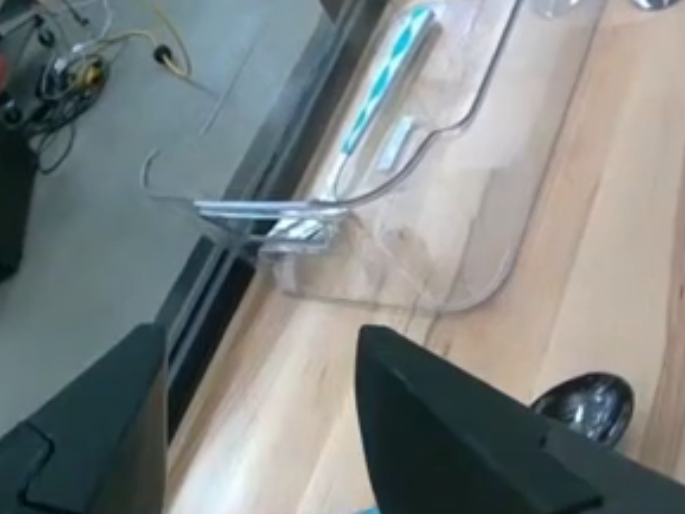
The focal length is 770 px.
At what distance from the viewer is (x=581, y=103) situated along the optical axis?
418mm

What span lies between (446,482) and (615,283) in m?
0.291

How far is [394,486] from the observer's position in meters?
0.094

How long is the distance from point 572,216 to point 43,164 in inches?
103.16

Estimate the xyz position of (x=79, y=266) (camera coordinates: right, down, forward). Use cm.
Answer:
(-78.1, 3.0, 219.4)

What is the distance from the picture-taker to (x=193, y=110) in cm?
235.4

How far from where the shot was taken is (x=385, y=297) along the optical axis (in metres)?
0.410

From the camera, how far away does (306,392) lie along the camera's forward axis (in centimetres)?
40.1

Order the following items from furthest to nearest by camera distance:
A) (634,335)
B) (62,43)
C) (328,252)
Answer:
1. (62,43)
2. (328,252)
3. (634,335)

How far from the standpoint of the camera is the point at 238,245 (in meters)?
0.449

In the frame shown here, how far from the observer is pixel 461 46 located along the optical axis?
0.488m

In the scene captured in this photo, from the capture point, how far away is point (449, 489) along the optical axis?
0.081 meters

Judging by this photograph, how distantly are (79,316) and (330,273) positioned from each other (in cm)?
177.7

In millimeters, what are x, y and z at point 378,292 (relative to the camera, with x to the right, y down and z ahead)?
(17, 18, 415)

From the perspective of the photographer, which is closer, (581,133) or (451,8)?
(581,133)

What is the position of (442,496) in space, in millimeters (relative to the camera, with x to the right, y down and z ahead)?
(10, 24, 82)

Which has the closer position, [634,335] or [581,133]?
[634,335]

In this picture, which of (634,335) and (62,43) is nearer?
(634,335)

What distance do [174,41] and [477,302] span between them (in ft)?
8.286

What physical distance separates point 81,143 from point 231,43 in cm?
65.5

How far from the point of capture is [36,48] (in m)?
3.324

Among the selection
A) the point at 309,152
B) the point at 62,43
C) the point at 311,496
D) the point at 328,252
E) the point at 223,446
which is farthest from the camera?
the point at 62,43
